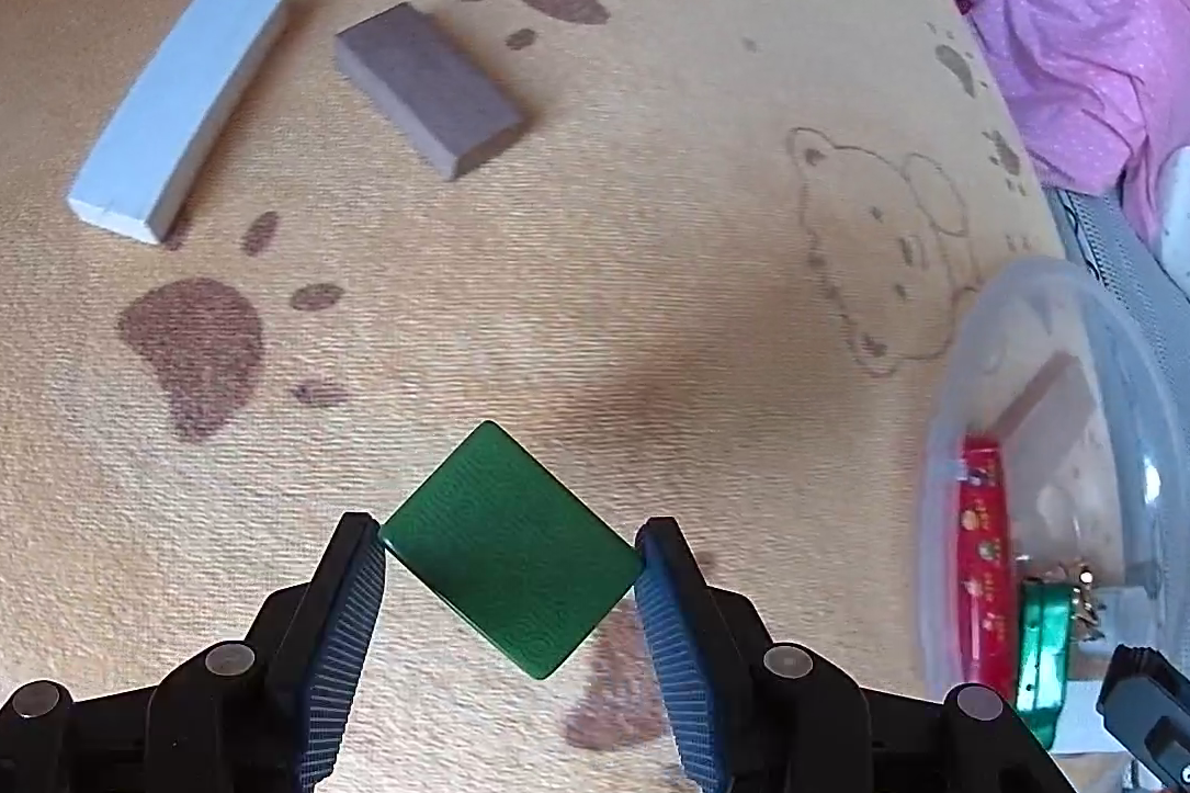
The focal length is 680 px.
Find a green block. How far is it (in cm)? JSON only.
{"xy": [494, 534], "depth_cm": 11.3}
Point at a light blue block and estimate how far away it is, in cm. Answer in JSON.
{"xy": [134, 178], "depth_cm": 16.1}
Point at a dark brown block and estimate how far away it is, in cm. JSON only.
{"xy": [396, 54], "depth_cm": 18.9}
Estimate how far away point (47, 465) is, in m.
0.15
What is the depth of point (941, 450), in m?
0.17
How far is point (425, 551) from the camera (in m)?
0.11
